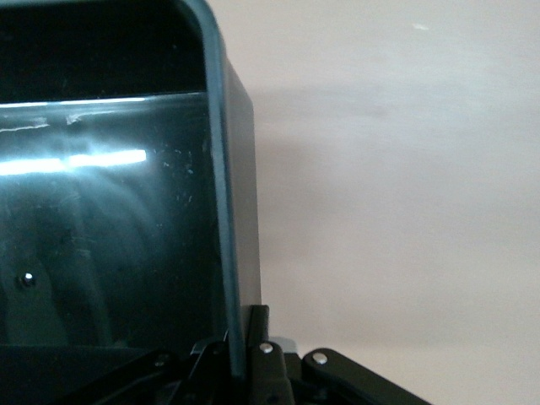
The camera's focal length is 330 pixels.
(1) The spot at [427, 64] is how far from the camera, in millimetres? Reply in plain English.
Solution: Along the camera's viewing axis, the spot at [427, 64] is 291 millimetres out.
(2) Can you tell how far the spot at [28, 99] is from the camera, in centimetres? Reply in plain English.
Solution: In this image, the depth of the spot at [28, 99] is roughly 18.9 centimetres.
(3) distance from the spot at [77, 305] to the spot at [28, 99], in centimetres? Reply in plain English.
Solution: A straight line from the spot at [77, 305] to the spot at [28, 99] would be 13.0 centimetres long.
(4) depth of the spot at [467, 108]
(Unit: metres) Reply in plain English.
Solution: In camera coordinates, the spot at [467, 108] has a depth of 0.296 metres.
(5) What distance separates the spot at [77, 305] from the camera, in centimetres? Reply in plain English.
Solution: The z-distance from the camera to the spot at [77, 305] is 21.1 centimetres.
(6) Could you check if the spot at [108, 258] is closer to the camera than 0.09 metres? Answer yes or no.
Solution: no
